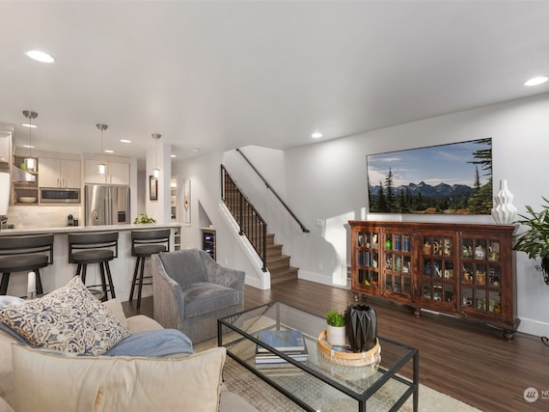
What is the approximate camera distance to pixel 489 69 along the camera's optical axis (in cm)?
240

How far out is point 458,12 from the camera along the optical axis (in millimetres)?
1704

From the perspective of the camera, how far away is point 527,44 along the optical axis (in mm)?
2020

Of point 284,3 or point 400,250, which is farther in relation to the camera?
point 400,250

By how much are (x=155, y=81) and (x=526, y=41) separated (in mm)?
3097

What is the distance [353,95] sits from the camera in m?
3.01

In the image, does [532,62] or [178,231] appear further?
[178,231]

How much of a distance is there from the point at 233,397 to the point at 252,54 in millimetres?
2281

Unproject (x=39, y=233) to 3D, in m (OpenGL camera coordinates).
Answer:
(-2.82, -0.34, -3.49)

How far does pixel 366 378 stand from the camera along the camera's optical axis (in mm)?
1555

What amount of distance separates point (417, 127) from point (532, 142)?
4.29ft

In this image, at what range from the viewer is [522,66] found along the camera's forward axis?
7.63 feet

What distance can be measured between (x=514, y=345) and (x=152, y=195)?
18.8 ft

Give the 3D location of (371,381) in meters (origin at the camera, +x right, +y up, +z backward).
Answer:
(0.54, -0.97, -1.52)

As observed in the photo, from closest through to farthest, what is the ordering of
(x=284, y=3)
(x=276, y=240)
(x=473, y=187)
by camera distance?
(x=284, y=3) < (x=473, y=187) < (x=276, y=240)

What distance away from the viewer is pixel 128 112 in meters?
3.62

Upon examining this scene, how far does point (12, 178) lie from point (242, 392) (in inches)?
214

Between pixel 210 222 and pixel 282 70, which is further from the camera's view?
pixel 210 222

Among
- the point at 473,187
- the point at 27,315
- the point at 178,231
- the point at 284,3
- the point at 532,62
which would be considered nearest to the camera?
the point at 27,315

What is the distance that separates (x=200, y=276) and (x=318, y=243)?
8.28ft

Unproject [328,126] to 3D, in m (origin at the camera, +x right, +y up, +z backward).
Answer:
(0.83, 1.21, -4.23)

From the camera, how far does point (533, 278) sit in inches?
115

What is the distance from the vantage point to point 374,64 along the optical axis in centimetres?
235
